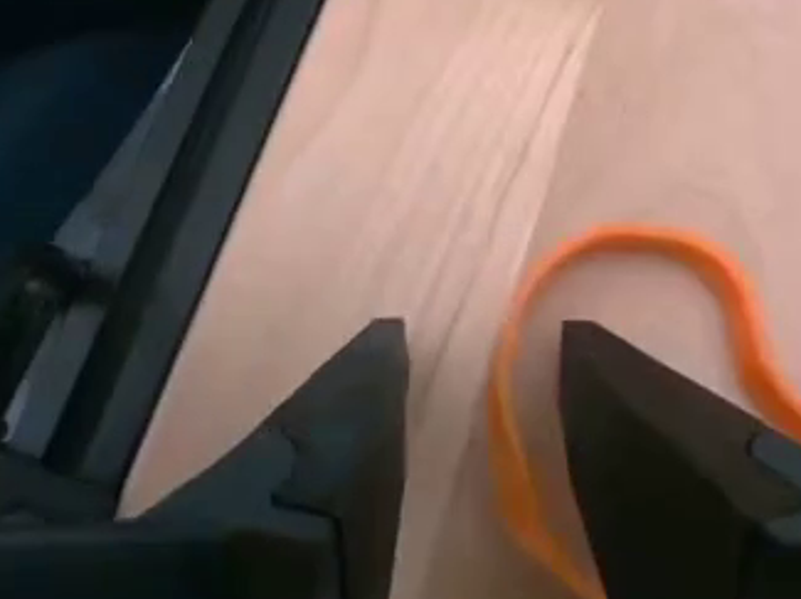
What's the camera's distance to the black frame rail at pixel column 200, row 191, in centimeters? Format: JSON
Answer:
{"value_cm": 10.3}
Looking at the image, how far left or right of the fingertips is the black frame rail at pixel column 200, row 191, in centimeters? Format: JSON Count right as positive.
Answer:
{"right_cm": -3.8}
